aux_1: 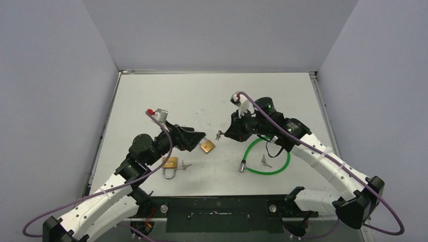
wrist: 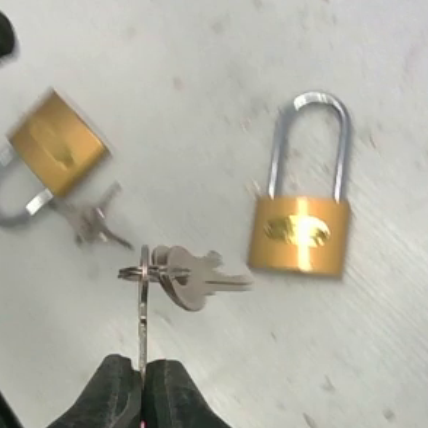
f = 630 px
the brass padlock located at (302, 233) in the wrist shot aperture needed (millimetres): 48
